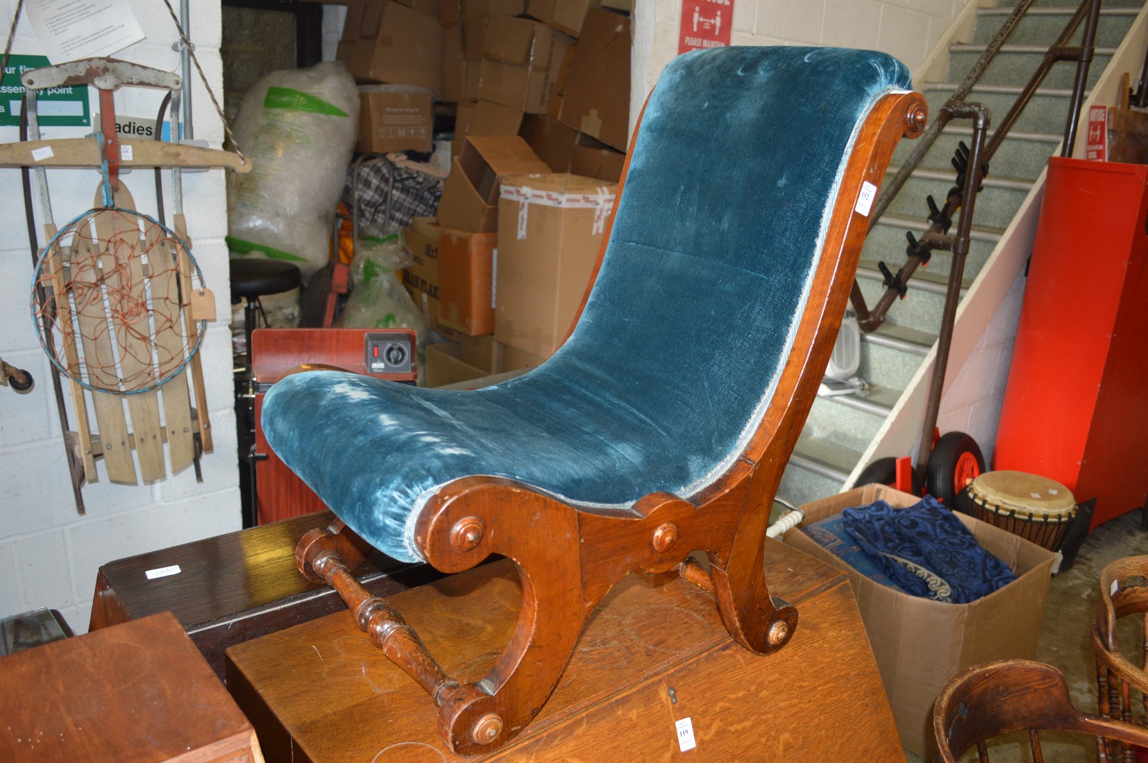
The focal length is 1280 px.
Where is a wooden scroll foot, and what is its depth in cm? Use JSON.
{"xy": [541, 610], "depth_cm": 179.8}
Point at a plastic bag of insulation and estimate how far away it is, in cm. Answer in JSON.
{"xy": [291, 163], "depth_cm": 399.6}
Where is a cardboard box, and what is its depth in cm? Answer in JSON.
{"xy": [938, 626], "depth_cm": 257.3}
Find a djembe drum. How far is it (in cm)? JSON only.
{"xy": [1024, 505], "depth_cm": 308.7}
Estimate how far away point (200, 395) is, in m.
2.697
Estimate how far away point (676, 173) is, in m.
2.183
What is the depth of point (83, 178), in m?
2.517
